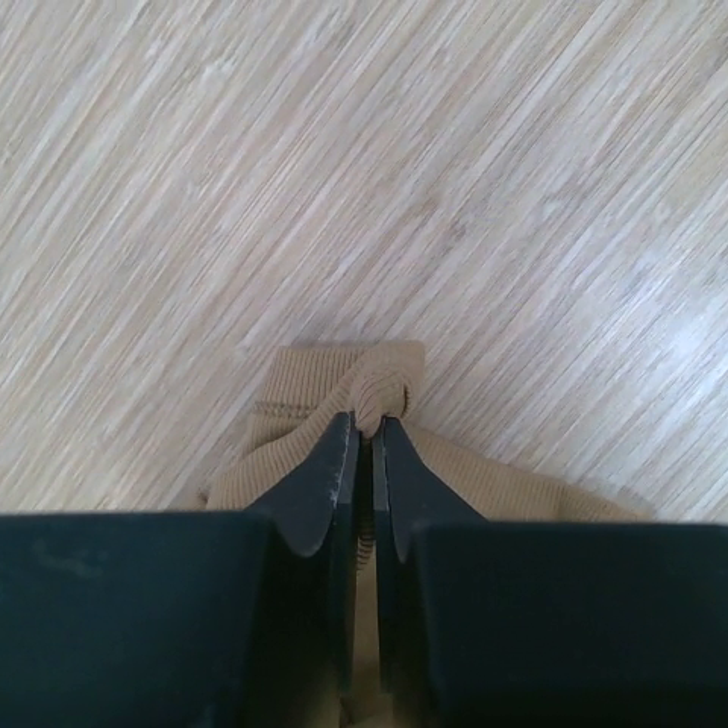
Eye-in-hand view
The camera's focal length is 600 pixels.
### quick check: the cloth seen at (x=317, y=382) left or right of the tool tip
Easy: left.

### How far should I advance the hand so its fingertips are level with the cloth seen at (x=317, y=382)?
36 mm along the approach axis.

